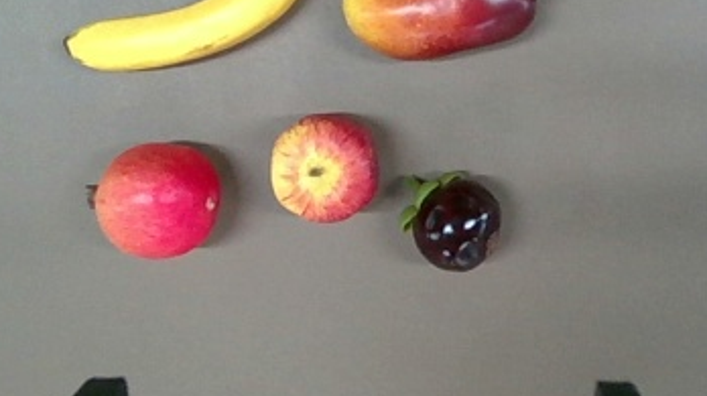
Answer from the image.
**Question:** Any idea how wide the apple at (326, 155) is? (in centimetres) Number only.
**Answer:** 6.6

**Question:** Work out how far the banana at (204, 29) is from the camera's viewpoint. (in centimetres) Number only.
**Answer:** 51.2

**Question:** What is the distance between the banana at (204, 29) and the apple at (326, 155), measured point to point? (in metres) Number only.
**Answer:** 0.117

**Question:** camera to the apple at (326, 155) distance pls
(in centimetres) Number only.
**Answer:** 49.1

